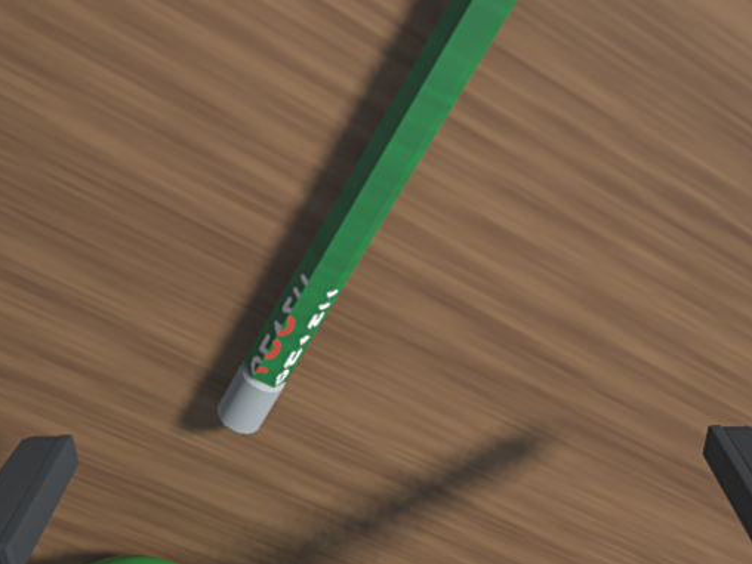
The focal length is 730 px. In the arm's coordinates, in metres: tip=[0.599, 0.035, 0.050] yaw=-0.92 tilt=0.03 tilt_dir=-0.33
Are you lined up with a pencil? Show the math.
Pencil: pixel (407, 128)
Going straight down, the gripper lands at: (386, 379)
Gap right in the picture ≈ 0.004 m
Gap up in the picture ≈ 0.051 m
Picture right, in the arm's axes = (cos(yaw), sin(yaw)) = (cos(-0.92), sin(-0.92)) = (0.606, -0.796)
Picture up, in the arm's axes = (-sin(yaw), cos(yaw)) = (0.796, 0.606)
Move = gap right * picture right + gap up * picture up = 0.004 * (0.606, -0.796) + 0.051 * (0.796, 0.606) = (0.043, 0.028) m
New position = tip + move = (0.599, 0.035) + (0.043, 0.028) = (0.642, 0.063) m
Distance to move = sqrt(0.043^2 + 0.028^2) = 0.051 m
Lined up (within 0.02 m)? 0.051 >= 0.02, so no
